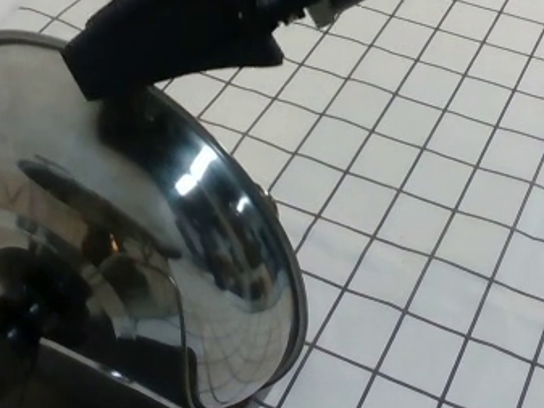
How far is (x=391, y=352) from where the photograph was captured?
613mm

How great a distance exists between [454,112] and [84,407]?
1.240 feet

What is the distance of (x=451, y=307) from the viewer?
0.64 metres

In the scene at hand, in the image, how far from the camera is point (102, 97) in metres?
0.39

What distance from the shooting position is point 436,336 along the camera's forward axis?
0.62 metres

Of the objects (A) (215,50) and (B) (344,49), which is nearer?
(A) (215,50)

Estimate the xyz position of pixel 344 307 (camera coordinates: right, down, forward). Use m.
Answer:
(0.047, 0.067, 0.638)

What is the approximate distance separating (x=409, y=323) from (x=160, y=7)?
0.34 metres

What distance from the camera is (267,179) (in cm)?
72.5

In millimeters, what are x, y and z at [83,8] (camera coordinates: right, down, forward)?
(-169, -175, 868)

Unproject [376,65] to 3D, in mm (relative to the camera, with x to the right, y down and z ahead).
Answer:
(90, -119, 827)

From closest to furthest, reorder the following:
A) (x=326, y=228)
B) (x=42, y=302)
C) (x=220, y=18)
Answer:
(x=220, y=18)
(x=42, y=302)
(x=326, y=228)

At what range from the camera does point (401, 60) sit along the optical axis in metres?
0.83

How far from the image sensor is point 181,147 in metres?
0.41

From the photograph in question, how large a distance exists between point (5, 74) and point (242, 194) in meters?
0.12

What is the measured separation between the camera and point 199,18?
358mm

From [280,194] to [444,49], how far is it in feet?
0.77

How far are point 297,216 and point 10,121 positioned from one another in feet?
0.99

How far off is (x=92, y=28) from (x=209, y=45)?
45 mm

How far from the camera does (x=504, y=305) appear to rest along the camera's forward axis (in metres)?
0.64

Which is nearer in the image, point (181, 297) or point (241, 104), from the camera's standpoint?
point (181, 297)

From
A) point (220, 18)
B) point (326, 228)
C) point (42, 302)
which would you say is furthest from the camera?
point (326, 228)

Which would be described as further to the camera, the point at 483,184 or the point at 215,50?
the point at 483,184
